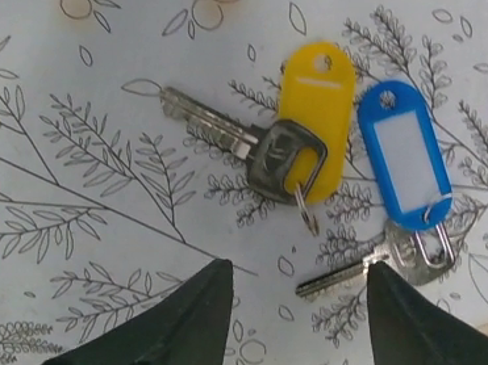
Query: narrower than 0.4 inches, the blue tag? Write 1 for yes and 0 for no.
Result: 0
Query: distance from camera to the blue tag?
Result: approximately 6.3 inches
Query: Report the longest visible dimension of the blue tag.
Result: approximately 1.9 inches
